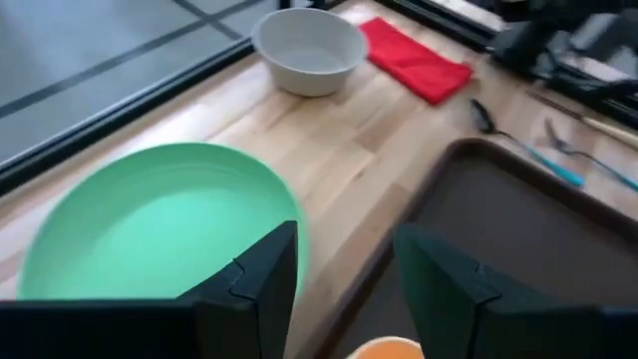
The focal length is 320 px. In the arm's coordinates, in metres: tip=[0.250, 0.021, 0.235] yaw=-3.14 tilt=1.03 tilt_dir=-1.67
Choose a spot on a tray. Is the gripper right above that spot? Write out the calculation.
Tray: pixel (523, 222)
Where the gripper would land: below the picture
Gap right in the picture ≈ 0.301 m
Gap up in the picture ≈ 0.171 m
Picture right, in the arm's axes = (cos(yaw), sin(yaw)) = (cos(-3.14), sin(-3.14)) = (-1.000, -0.002)
Picture up, in the arm's axes = (-sin(yaw), cos(yaw)) = (0.002, -1.000)
Move = gap right × picture right + gap up × picture up = 0.301 × (-1.000, -0.002) + 0.171 × (0.002, -1.000) = (-0.301, -0.172) m
Target = tip + move = (0.250, 0.021) + (-0.301, -0.172) = (-0.051, -0.151) m
Length of the move = √((-0.301)² + (-0.172)²) = 0.347 m
Lined up (within 0.02 m)? 0.347 ≥ 0.02, so no
